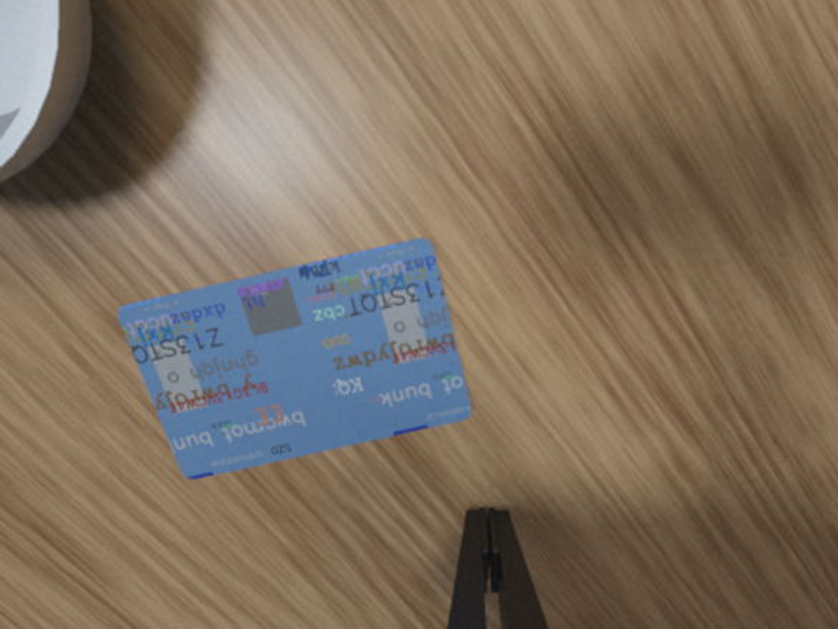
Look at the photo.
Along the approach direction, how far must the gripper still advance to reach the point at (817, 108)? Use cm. Something like 0.6 cm.
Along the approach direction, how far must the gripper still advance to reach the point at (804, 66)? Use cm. Something like 0.6 cm.
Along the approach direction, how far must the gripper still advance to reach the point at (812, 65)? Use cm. Something like 0.6 cm.
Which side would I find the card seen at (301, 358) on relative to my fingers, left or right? Left.
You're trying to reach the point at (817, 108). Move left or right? Confirmed: right.
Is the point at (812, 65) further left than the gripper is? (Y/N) N
